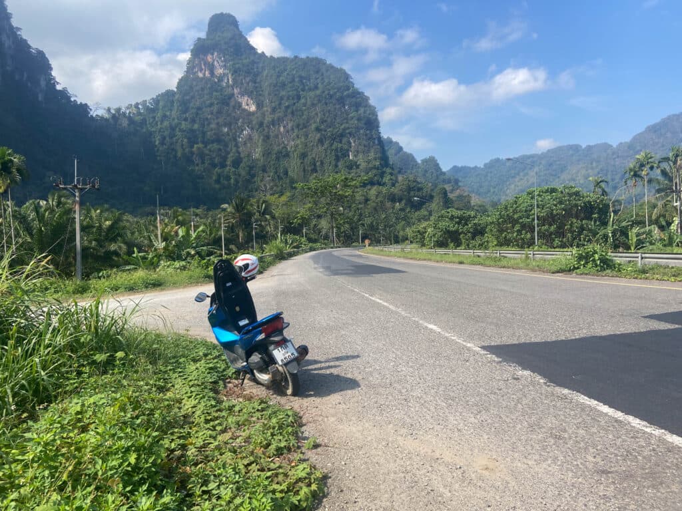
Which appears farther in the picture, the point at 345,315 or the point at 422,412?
the point at 345,315

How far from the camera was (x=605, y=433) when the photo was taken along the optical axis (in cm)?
312

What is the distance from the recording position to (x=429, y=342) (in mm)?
5949

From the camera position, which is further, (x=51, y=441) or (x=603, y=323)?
(x=603, y=323)

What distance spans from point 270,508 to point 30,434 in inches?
66.1

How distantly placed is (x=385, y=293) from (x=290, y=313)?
11.0ft

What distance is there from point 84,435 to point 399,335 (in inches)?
182

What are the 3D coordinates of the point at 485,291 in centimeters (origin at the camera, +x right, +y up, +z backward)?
(381, -94, -1116)

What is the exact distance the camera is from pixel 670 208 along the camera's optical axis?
51.0 metres

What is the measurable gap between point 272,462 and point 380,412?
1.20 meters

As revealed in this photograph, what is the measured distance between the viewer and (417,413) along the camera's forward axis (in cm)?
367

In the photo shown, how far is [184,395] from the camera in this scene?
12.9 feet

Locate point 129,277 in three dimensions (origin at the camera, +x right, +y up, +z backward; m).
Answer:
(-8.56, -0.88, -17.09)

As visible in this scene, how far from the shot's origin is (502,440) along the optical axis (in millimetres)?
3115

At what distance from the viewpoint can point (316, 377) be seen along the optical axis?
481 cm

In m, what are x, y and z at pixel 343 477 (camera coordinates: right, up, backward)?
(0.02, -1.45, -2.75)

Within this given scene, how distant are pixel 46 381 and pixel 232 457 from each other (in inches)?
82.9

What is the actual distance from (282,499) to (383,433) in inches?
45.1

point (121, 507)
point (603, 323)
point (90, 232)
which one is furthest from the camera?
point (90, 232)

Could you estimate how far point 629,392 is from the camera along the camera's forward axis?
383 centimetres

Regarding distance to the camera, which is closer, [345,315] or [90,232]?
[345,315]

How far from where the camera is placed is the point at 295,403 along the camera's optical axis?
4.11 m

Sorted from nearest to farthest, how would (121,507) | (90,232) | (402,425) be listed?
1. (121,507)
2. (402,425)
3. (90,232)
